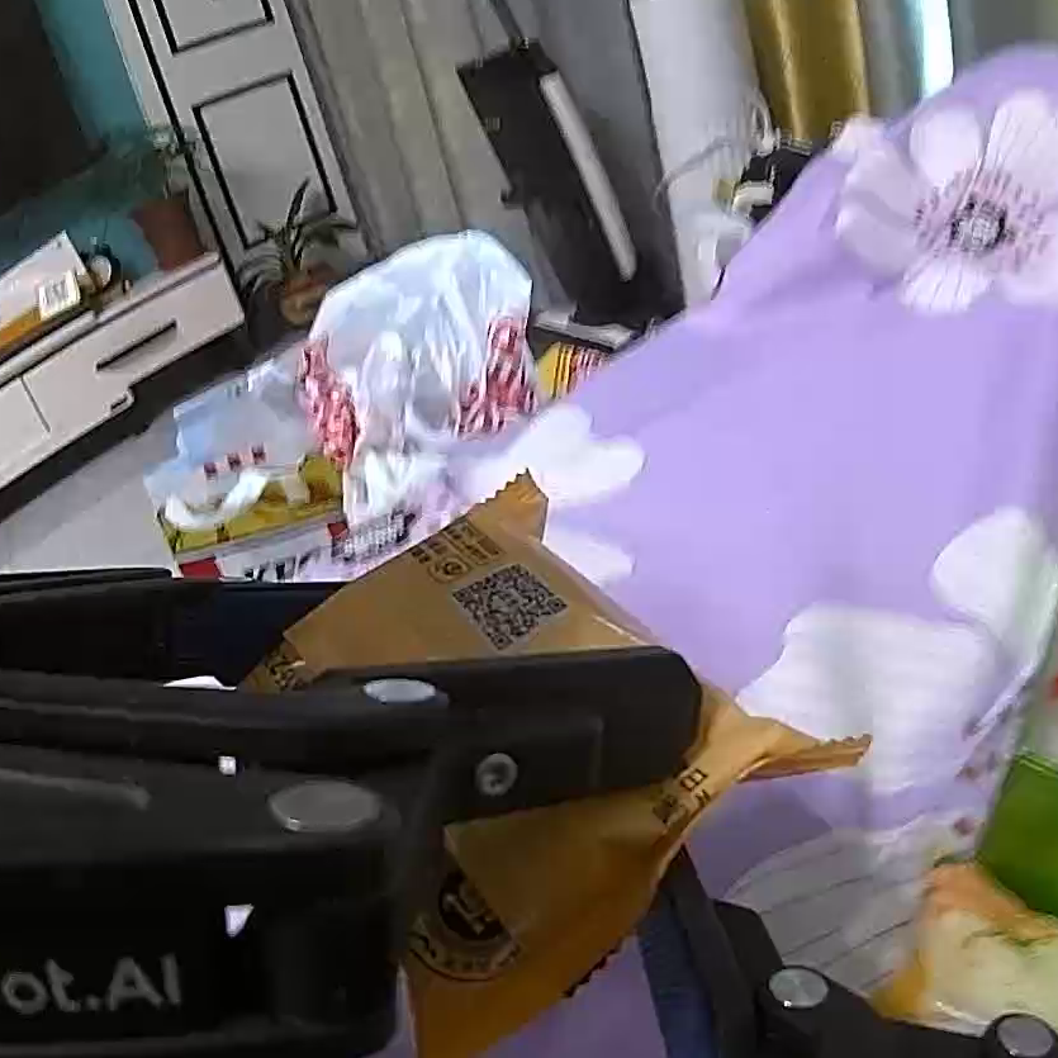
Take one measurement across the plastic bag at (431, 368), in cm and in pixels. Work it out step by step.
Physical size ≈ 22.5 cm
Edge pixels: (308, 418), (526, 331)
Size in the image = √((526 - 308)² + (418 - 331)²) = 235 px
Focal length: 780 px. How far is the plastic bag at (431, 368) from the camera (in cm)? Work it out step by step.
Distance = focal length · physical size / size in the image = 780 · 22.5 / 235 = 74.7 cm
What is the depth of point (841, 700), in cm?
23.1
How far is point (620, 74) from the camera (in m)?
1.095
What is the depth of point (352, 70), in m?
1.634
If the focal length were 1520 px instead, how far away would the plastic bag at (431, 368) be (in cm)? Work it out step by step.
Distance = focal length · physical size / size in the image = 1520 · 22.5 / 235 = 145.5 cm
